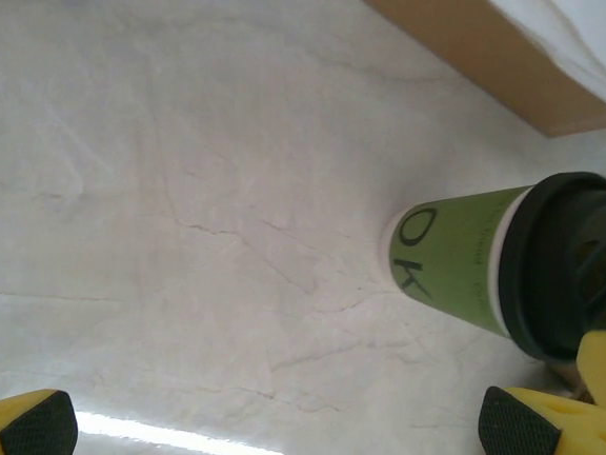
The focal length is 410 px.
In the image, the sideways direction toward the cup @ (517,260) for the gripper is right.
Measured along the camera's axes, the move that sends the cup @ (517,260) to where the black lid @ (559,250) is comes to 0.014 meters right, 0.004 meters up and 0.006 meters back.
